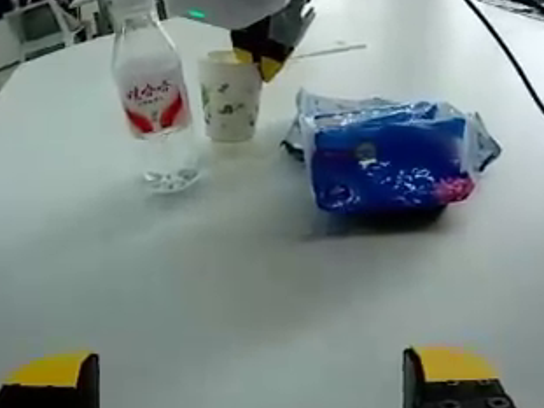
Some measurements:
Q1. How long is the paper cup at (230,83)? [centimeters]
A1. 9.0 cm.

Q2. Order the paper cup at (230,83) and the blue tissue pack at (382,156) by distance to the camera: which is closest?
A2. The blue tissue pack.

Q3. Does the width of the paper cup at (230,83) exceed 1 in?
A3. Yes.

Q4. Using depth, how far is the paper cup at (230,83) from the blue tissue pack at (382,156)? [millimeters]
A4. 154 mm.

